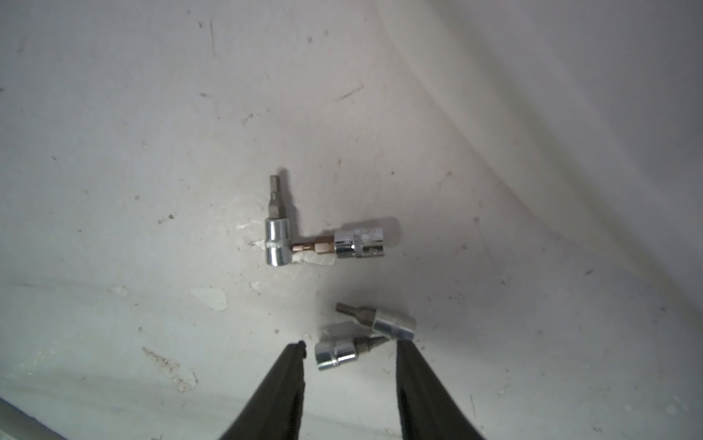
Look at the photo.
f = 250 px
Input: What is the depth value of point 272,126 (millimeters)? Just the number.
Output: 99
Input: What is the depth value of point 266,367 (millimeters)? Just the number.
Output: 122
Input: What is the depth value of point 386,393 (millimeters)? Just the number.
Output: 120
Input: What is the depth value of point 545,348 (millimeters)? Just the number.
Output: 110
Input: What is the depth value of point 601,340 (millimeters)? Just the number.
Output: 107
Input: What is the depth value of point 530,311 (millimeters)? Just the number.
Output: 107
